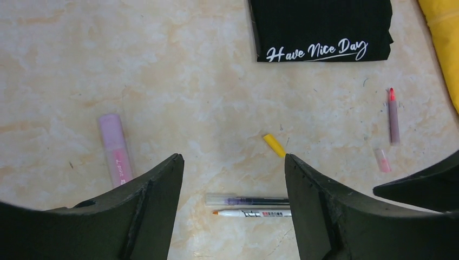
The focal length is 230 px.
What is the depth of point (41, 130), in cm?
28.9
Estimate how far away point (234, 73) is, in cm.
36.1
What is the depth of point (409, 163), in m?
0.406
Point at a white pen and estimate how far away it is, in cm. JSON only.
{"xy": [244, 213], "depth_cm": 31.9}
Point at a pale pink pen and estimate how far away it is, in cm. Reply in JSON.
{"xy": [110, 127], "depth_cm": 29.3}
